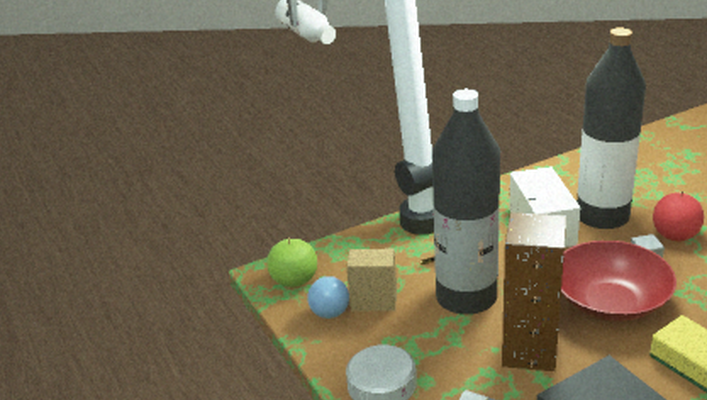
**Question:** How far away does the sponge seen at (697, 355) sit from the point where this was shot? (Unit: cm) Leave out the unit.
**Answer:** 98.6

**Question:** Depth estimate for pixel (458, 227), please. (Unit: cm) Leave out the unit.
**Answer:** 107.7

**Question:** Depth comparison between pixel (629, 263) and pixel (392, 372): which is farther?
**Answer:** pixel (629, 263)

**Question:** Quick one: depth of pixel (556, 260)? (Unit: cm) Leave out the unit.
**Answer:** 94.8

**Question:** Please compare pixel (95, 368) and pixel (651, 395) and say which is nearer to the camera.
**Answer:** pixel (651, 395)

